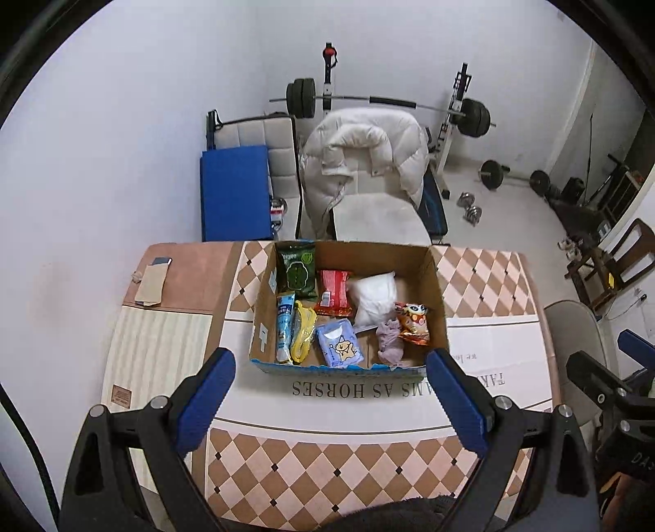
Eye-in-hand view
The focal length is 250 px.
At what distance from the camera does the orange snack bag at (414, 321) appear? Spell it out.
Four hundred twenty millimetres

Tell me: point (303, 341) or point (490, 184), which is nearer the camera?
Point (303, 341)

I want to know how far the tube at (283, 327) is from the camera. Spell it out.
Four hundred seventy-four millimetres

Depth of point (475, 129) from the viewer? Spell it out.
One thousand three hundred sixteen millimetres

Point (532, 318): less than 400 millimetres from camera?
No

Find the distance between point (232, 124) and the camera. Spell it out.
Eight hundred seventy-four millimetres

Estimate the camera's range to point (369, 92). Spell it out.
One thousand five hundred fifty-three millimetres

